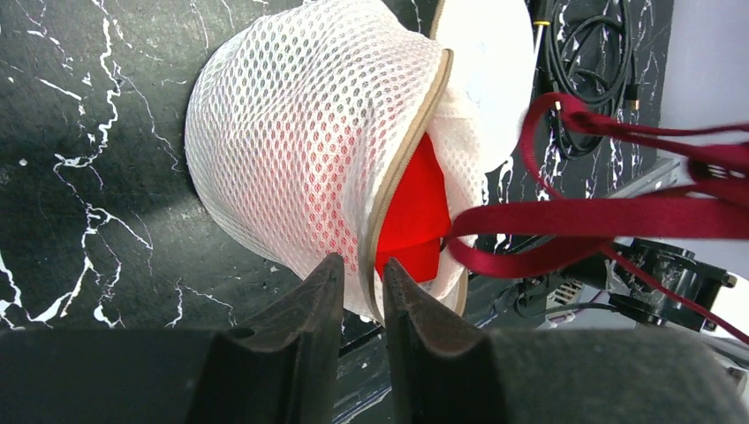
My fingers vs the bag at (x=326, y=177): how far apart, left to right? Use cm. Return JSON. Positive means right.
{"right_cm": -1.4}
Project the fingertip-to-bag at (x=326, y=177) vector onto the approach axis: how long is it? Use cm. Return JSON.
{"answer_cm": 3.0}
